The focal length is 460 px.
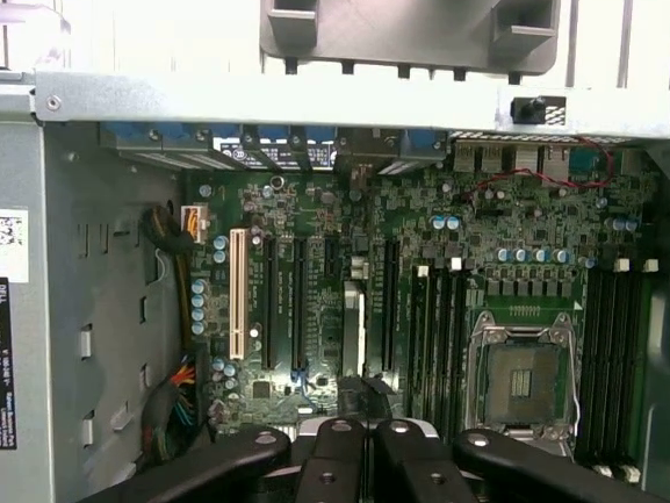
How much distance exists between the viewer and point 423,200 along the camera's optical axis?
30.9cm

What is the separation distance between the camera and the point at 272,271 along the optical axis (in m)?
0.31

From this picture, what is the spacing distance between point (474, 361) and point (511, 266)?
7.1 centimetres

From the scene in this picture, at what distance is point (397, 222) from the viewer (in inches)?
12.22

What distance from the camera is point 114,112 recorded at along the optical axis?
6.10 inches

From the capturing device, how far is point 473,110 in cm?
15.7

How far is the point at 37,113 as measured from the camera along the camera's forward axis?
0.15m

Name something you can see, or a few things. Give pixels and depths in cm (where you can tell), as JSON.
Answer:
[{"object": "gpu", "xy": [353, 325]}, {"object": "motherboard", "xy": [434, 253], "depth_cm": 30.9}]

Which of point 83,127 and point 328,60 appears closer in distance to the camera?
point 83,127

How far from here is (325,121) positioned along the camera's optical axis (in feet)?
0.52

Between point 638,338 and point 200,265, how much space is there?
31.0 cm

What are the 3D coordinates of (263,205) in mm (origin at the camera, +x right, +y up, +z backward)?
(-48, 31, -308)

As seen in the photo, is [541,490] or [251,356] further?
[251,356]

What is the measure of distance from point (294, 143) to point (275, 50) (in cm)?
14.9

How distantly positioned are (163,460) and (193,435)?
0.118 ft

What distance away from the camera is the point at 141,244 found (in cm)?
24.9

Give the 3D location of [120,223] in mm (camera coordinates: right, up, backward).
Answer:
(-104, 14, -222)

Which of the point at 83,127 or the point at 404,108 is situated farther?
the point at 83,127
